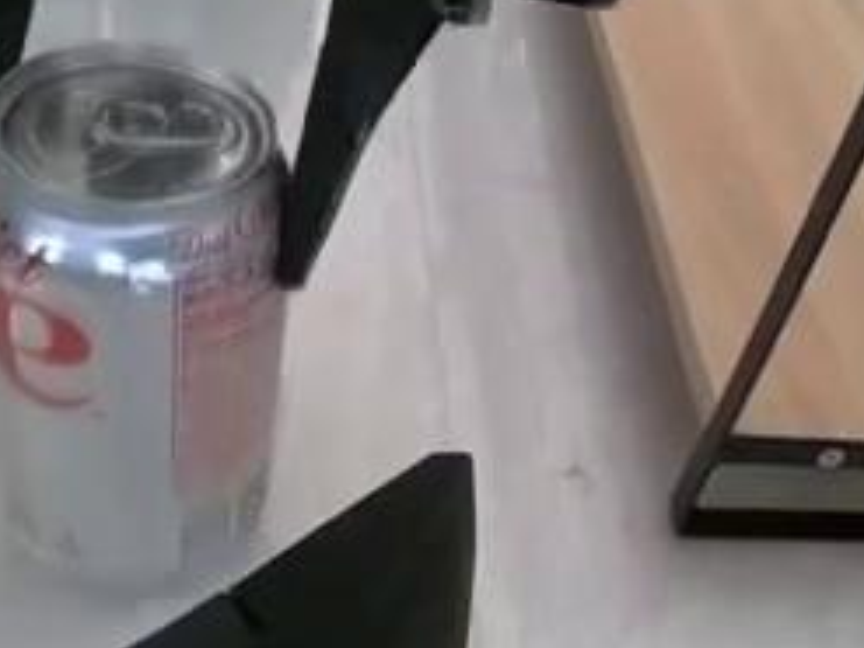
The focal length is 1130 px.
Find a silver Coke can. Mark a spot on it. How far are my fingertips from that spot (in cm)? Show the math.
Where the fingertips would meet: pixel (707, 501), depth ≈ 10.9 cm
Silver Coke can: pixel (120, 180), depth ≈ 21.2 cm
Ahead = object depth - fingertip depth = 21.2 - 10.9 = 10.3 cm
Right of the fingertips ≈ -10.1 cm
Down from the fingertips ≈ -4.3 cm
Distance = √(ahead² + right² + down²) = √(10.3² + (-10.1)² + (-4.3)²) = 15.1 cm
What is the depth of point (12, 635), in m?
0.27
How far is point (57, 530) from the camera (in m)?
0.27
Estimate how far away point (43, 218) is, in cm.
20.8
